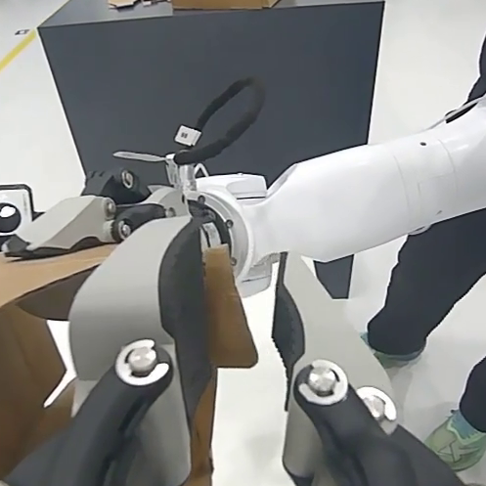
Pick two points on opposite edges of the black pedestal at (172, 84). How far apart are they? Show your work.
Physical size: about 71.1 cm
Endpoints: (58, 93), (375, 69)
Apparent size = sqrt((375 - 58)^2 + (93 - 69)^2) = 318 px
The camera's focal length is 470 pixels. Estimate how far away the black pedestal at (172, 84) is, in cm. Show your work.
Distance = focal length * physical size / apparent size = 470 * 71.1 / 318 = 105.1 cm
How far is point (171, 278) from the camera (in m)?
0.109
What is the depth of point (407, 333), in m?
1.199
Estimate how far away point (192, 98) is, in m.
1.059
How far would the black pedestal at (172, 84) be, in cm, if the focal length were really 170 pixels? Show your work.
Distance = focal length * physical size / apparent size = 170 * 71.1 / 318 = 38.0 cm
